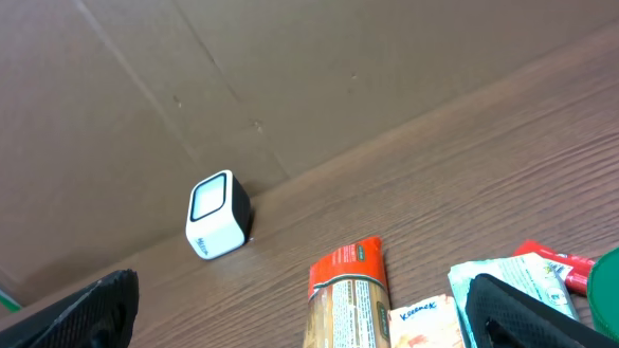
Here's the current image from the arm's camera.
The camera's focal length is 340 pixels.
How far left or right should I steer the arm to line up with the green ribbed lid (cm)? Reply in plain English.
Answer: The side-to-side move that centers the gripper on the green ribbed lid is 14.0 centimetres to the right.
